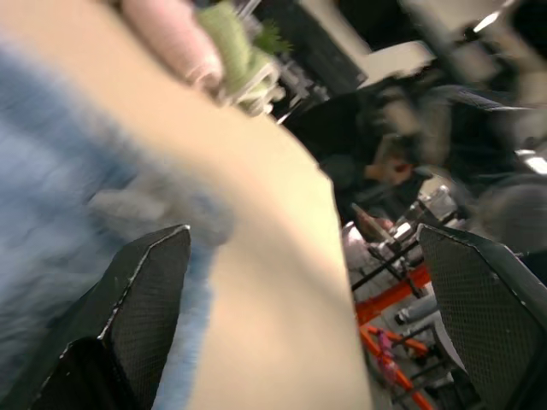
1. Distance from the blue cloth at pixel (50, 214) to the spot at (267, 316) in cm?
Approx. 12.8 cm
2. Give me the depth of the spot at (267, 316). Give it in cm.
Approx. 19.9 cm
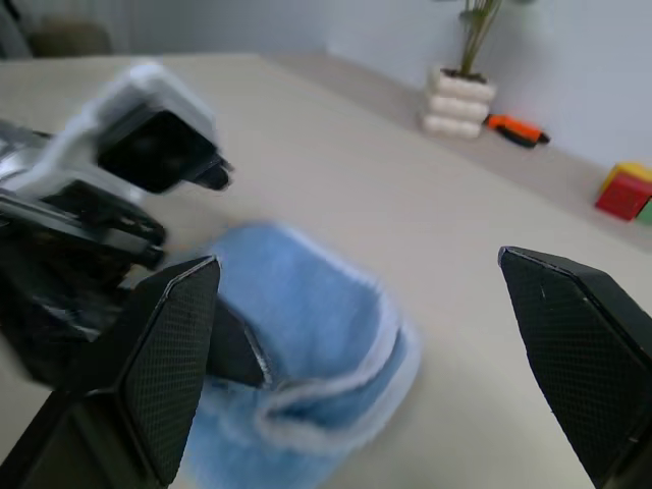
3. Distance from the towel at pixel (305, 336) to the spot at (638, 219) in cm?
Approx. 43.8 cm
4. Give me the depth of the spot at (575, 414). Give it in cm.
Approx. 7.2 cm
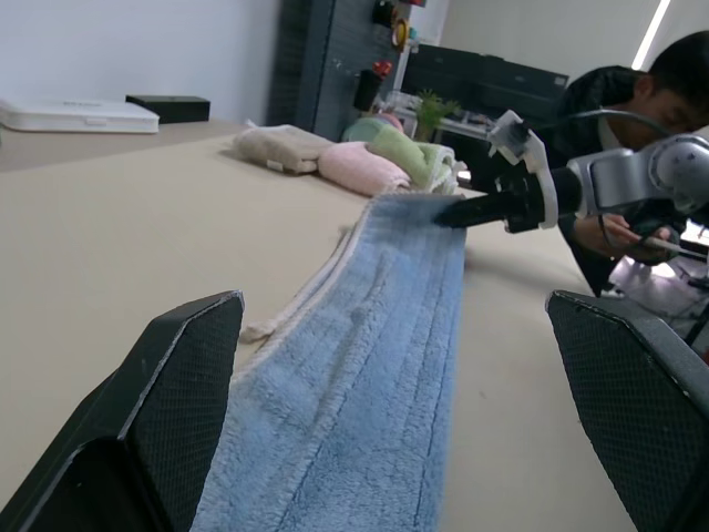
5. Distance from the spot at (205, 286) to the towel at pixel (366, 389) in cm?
Approx. 13.7 cm
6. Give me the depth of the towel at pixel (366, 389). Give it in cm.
Approx. 22.3 cm
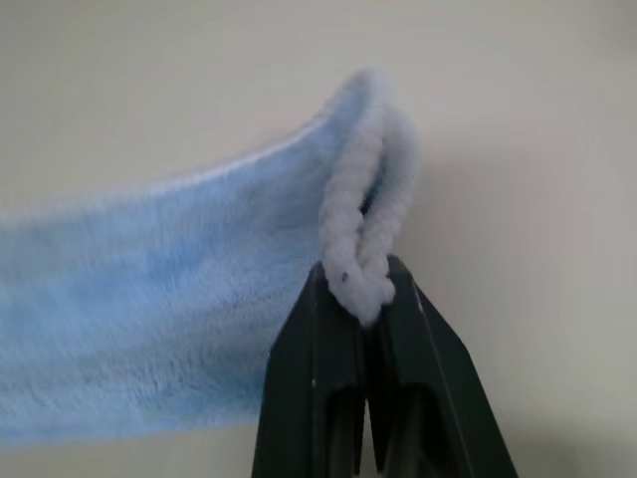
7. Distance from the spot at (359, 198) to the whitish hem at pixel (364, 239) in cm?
Approx. 0.9 cm
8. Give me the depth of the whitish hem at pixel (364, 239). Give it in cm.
Approx. 7.6 cm
